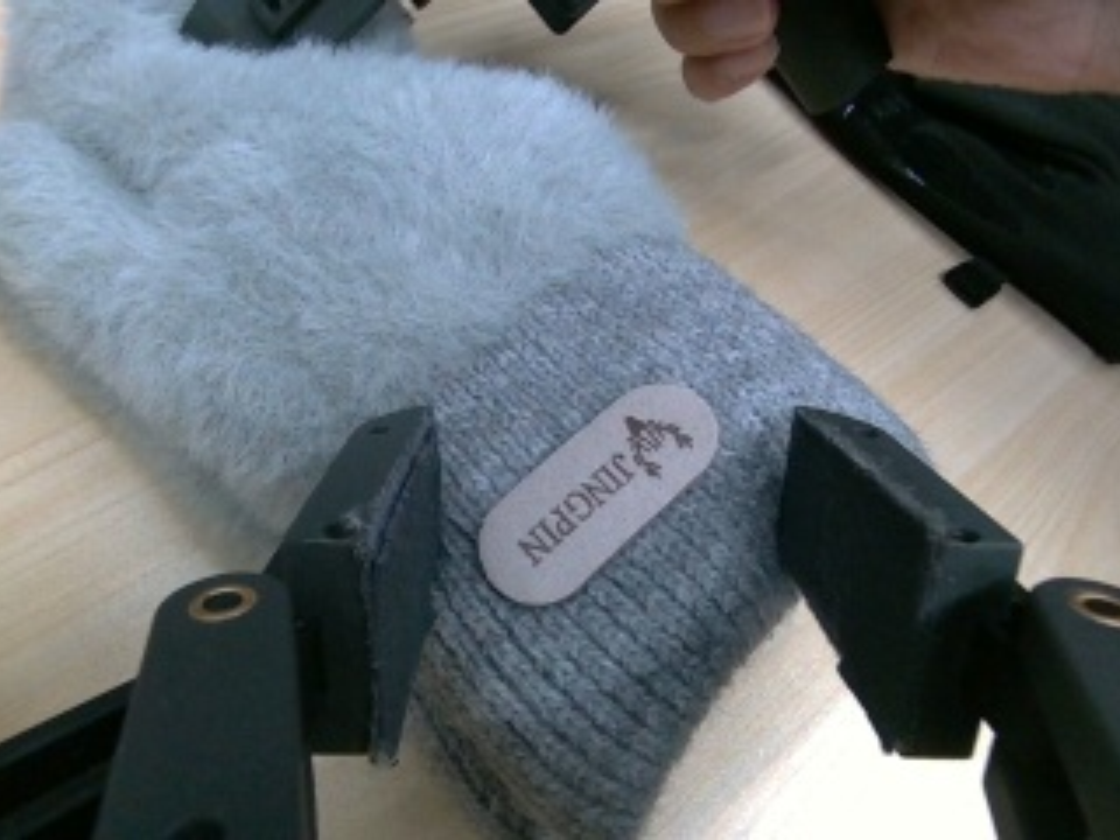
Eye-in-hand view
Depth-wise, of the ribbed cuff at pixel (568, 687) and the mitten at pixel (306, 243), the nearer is the ribbed cuff.
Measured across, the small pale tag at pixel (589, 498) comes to 16 millimetres.
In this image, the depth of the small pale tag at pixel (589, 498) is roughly 101 millimetres.
